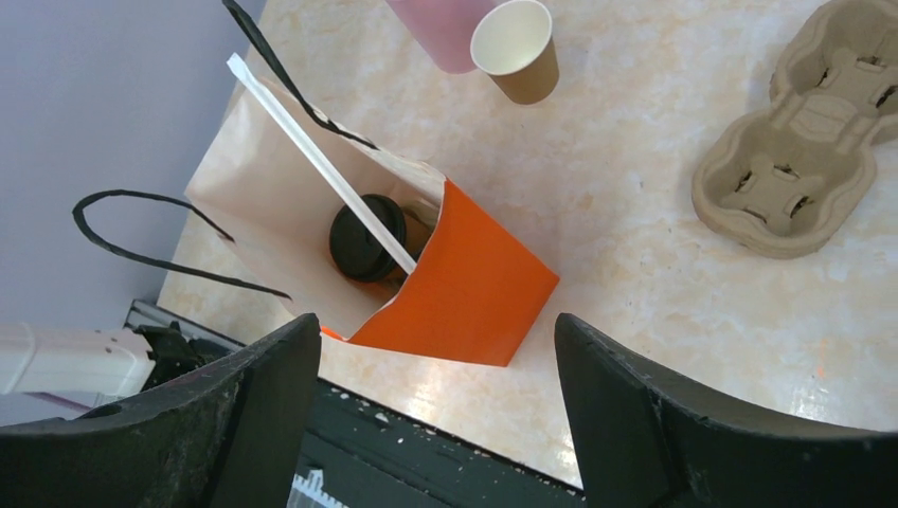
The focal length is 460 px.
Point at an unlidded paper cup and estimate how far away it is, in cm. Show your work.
Location: (513, 47)
Edges: (473, 58), (553, 48)
Apparent size = sqrt((553 - 473)^2 + (58 - 48)^2) = 81 px
Actual size: about 8.5 cm
Depth = focal length * actual size / apparent size = 460 * 8.5 / 81 = 48.3 cm
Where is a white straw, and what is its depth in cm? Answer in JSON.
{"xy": [256, 89], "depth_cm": 35.5}
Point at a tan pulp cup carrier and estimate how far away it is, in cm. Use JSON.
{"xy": [787, 169], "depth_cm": 38.4}
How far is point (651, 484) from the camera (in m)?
0.081
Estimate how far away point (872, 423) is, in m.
0.347
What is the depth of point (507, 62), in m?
0.499
